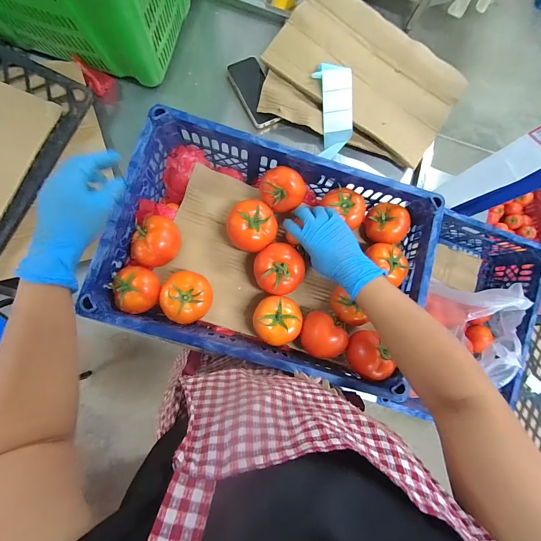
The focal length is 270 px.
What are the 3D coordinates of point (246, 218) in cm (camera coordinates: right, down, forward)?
(-3.9, -8.3, 43.7)

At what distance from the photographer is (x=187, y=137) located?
0.469 meters

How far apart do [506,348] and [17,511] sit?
0.767 metres

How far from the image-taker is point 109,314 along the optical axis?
384mm

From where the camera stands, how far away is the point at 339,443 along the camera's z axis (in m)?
0.191

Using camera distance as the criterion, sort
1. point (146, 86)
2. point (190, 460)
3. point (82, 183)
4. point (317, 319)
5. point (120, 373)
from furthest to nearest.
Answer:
point (120, 373) > point (146, 86) > point (317, 319) > point (82, 183) > point (190, 460)

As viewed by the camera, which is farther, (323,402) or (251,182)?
(251,182)

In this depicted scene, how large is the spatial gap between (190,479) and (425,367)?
269 mm

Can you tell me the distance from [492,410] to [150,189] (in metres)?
0.540

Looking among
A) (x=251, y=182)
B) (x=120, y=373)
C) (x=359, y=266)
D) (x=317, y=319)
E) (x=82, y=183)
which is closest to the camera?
(x=82, y=183)

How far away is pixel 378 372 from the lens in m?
0.415

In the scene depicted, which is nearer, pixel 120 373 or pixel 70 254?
pixel 70 254

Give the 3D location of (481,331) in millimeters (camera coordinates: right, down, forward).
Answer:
(561, 162, 727)

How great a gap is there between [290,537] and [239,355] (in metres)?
0.231

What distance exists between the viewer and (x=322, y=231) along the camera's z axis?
41.7cm

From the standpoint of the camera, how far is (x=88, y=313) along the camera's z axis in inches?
14.76

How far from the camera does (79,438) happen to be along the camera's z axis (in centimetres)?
111.7

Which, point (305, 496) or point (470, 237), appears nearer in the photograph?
point (305, 496)

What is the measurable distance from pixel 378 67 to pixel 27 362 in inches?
31.98

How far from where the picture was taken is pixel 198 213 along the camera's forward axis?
503mm

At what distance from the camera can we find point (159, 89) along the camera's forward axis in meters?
0.607

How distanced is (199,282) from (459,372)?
1.163 ft

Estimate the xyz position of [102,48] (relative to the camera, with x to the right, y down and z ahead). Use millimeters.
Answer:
(-308, -408, 500)
